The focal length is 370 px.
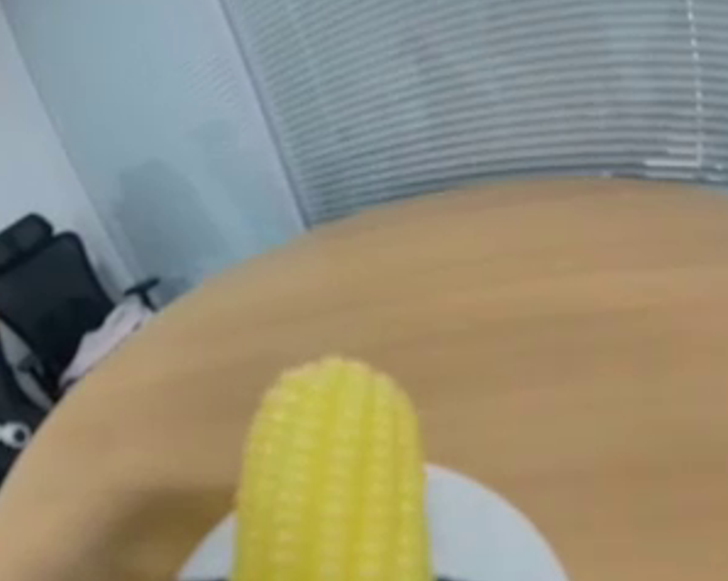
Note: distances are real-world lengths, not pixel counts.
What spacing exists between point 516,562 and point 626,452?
7.6cm

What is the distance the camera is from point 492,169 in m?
0.757

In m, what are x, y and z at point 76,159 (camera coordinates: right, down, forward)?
(-1.202, -0.647, 1.368)

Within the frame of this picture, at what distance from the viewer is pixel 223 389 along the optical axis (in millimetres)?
256

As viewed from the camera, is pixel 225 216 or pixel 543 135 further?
pixel 225 216

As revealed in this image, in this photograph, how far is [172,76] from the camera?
3.208 ft

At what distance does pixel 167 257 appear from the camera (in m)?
1.444

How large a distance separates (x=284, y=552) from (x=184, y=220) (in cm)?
140.5

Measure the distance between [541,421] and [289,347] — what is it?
0.199 meters

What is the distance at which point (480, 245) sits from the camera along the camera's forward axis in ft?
1.332

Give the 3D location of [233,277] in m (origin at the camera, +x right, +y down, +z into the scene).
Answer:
(-0.217, -0.029, 0.605)

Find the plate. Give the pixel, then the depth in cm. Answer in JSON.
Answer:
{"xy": [521, 545], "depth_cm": 8.5}

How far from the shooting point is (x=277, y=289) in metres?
0.453

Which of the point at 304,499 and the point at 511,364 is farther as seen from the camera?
the point at 511,364

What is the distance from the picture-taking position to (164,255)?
1.443 m

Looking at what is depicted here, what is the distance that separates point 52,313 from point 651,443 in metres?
1.885

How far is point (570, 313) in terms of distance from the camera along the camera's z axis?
23.3 cm

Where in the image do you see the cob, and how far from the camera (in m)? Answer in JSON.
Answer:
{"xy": [326, 487], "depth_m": 0.065}

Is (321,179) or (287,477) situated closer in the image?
(287,477)
